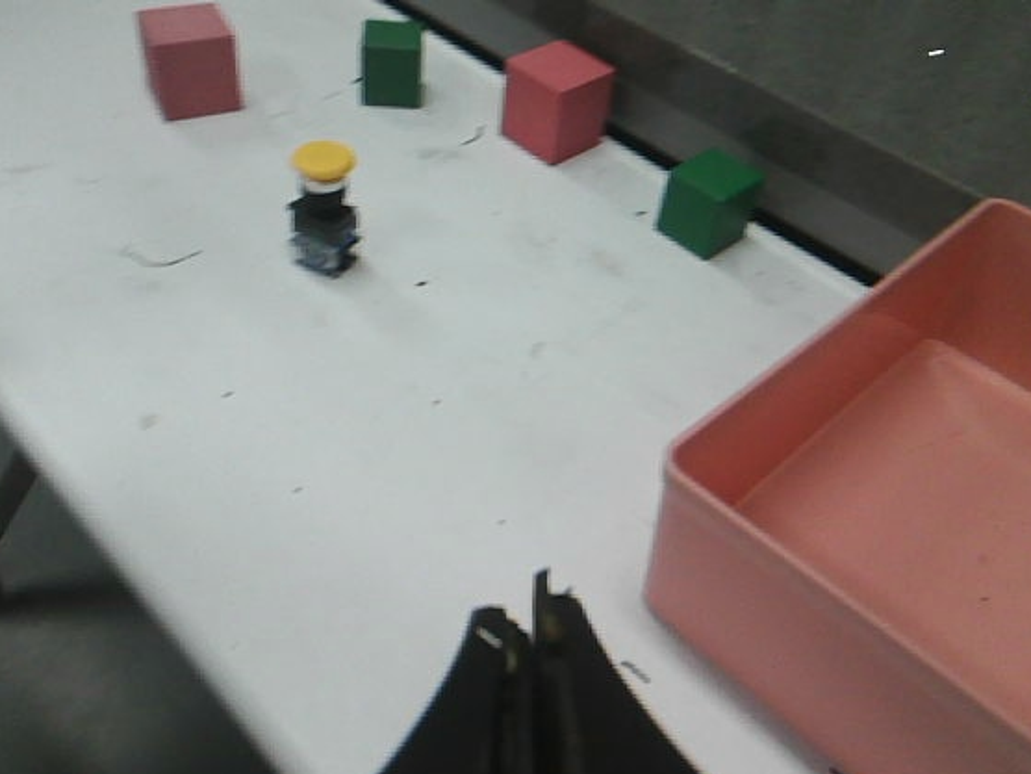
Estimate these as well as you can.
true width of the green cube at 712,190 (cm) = 6.2
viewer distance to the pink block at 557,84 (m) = 0.667
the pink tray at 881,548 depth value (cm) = 47.4
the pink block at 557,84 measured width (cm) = 8.1
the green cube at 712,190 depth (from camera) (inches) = 24.0
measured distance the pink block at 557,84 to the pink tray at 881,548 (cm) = 39.8
